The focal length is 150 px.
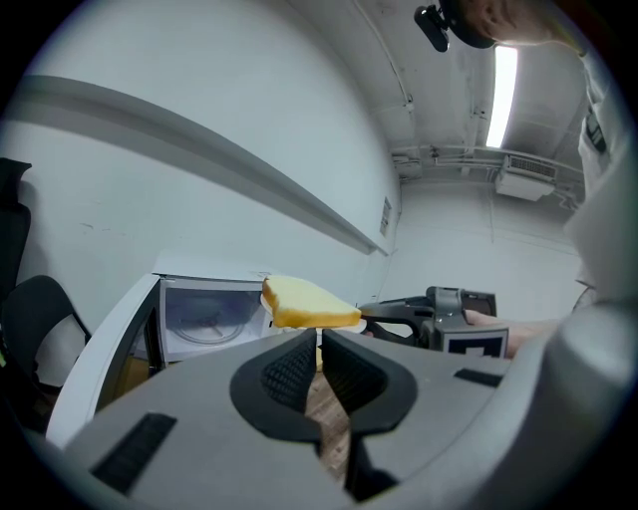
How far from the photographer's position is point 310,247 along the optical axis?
50.73 inches

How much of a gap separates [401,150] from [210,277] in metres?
2.989

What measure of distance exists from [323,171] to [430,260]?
247.4 centimetres

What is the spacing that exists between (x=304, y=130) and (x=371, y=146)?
3.960 feet

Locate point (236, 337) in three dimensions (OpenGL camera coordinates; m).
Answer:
(-0.266, -0.269, -0.416)

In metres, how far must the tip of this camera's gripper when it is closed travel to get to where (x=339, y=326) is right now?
0.061

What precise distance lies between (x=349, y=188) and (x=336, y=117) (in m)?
0.665

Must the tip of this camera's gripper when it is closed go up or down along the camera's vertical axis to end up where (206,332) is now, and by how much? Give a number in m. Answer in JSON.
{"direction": "down", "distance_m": 0.196}

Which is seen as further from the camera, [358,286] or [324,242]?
[358,286]

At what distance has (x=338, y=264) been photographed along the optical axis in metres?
1.677

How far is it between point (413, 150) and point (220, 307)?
3.080 meters

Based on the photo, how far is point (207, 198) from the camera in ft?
2.086

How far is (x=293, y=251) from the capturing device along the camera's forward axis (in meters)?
1.147

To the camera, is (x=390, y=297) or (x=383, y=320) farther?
(x=390, y=297)

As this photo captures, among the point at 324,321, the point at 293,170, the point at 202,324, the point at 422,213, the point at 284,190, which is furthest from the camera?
the point at 422,213

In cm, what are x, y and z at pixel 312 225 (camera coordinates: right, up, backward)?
(-5.6, 24.5, -126.4)

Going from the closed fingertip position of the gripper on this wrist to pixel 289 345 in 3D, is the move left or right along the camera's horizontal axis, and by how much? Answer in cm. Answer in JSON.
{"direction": "left", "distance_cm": 2.6}

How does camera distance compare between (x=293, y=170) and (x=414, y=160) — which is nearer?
(x=293, y=170)

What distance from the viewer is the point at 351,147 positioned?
126.6 centimetres

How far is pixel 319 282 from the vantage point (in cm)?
146.2

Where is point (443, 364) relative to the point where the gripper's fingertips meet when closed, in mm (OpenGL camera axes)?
(50, 2, 61)

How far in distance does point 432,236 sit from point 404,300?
3011mm

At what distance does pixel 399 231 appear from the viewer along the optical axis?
2.789 meters

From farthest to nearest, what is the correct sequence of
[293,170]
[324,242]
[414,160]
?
1. [414,160]
2. [324,242]
3. [293,170]

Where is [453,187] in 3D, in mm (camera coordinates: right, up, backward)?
(2666, 1328, -2264)

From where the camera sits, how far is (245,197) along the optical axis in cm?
79.3

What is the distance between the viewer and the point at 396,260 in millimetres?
2705
